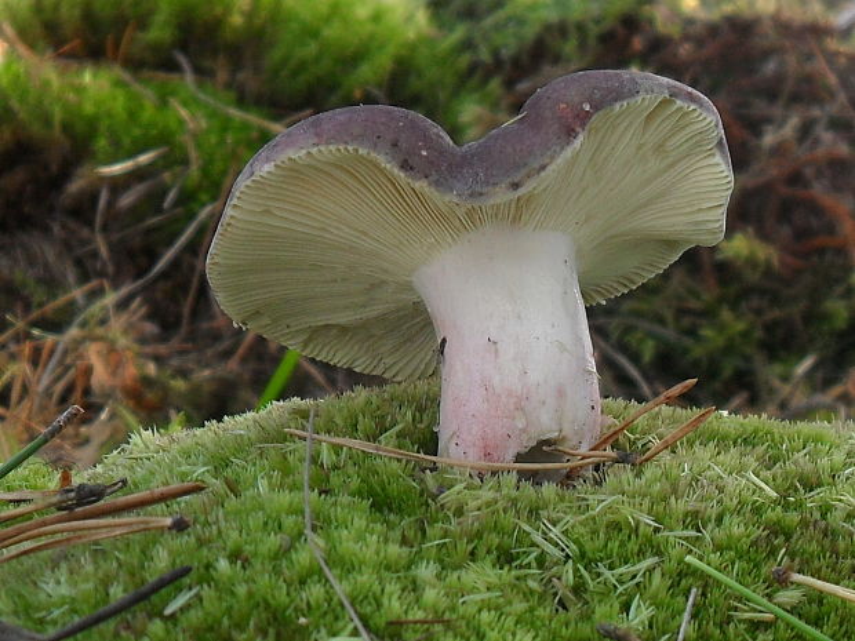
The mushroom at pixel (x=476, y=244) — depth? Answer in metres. 0.196m
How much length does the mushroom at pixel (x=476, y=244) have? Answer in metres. 0.082m
